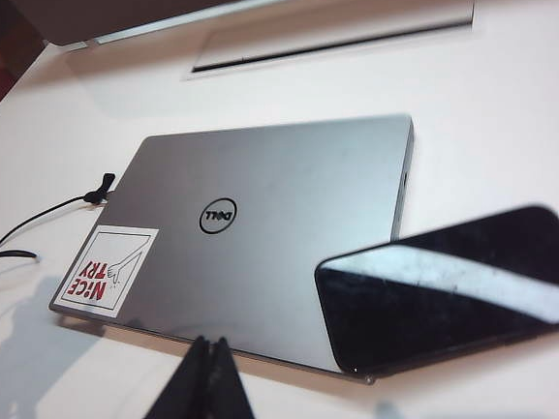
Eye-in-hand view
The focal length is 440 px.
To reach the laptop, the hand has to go left.
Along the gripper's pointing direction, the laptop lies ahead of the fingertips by 25.7 cm.
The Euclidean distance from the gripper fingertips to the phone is 21.7 cm.
